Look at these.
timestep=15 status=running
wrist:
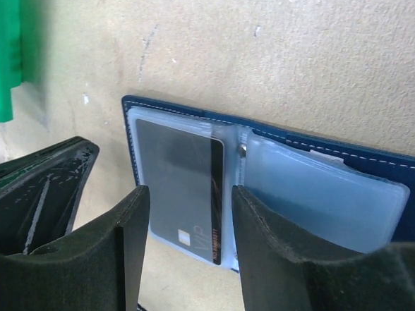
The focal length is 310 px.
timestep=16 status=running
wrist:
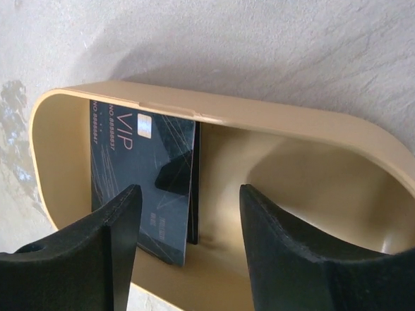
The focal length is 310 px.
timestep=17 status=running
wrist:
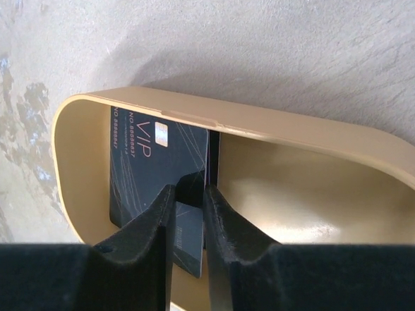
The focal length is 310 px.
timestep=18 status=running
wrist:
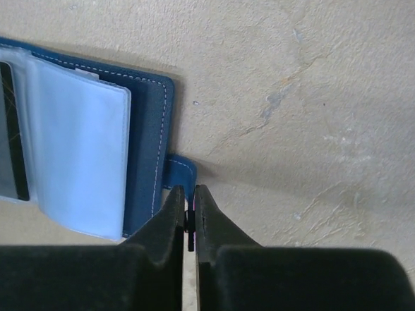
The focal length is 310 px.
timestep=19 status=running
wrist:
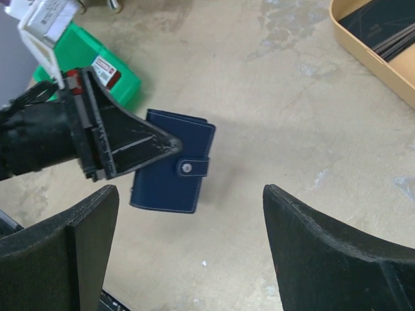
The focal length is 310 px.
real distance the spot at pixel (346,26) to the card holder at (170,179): 253 millimeters
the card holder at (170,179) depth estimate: 329 millimeters
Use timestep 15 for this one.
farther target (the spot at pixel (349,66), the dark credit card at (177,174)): The dark credit card at (177,174)
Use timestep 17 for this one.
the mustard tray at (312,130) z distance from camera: 109 millimeters
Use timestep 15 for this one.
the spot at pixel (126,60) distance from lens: 169 millimeters
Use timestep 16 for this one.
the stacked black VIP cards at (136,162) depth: 156 millimeters
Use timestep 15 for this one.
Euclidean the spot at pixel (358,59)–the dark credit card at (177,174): 99 millimeters
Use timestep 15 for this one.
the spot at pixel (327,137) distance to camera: 121 millimeters
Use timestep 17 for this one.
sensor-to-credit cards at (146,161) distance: 160 millimeters
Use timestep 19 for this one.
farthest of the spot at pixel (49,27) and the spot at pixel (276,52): The spot at pixel (276,52)
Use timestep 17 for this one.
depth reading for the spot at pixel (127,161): 169 millimeters
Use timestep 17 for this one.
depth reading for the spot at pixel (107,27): 179 millimeters
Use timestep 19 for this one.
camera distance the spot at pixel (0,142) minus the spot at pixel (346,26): -105 millimeters
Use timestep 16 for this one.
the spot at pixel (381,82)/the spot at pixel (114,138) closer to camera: The spot at pixel (381,82)
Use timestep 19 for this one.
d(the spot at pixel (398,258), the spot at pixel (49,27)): 265 millimeters
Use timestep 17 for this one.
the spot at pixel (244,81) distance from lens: 145 millimeters
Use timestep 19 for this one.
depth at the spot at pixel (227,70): 432 millimeters
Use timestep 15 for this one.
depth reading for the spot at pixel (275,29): 115 millimeters
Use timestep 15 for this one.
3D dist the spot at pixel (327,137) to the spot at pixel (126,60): 113 millimeters
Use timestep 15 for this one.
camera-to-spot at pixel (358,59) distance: 104 millimeters
